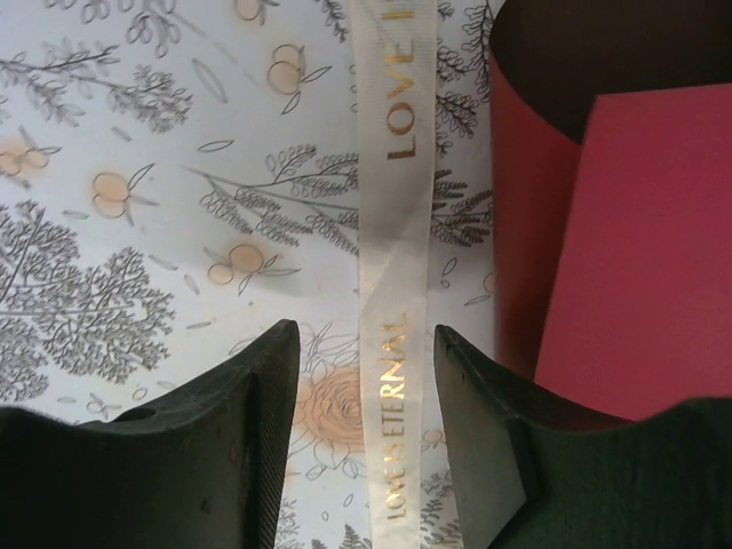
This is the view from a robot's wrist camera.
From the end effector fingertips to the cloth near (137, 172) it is 0.089 m.
